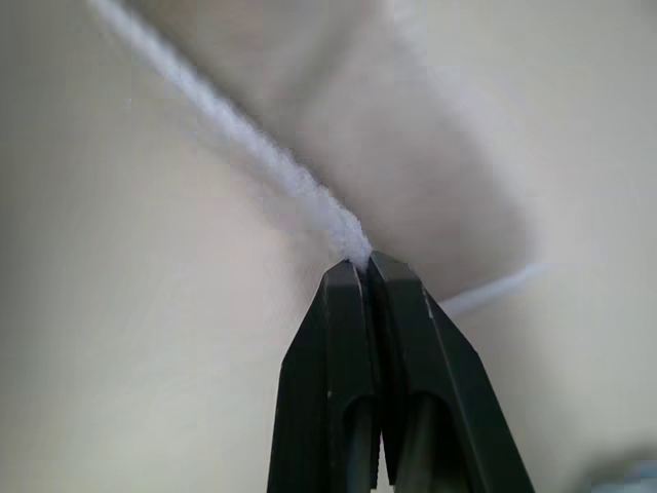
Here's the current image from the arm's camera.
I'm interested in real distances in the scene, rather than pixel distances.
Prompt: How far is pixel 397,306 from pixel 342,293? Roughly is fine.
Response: 1 cm

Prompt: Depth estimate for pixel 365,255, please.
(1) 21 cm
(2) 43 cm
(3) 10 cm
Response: (3) 10 cm

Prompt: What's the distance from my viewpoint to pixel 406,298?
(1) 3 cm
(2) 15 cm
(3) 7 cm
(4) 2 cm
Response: (3) 7 cm

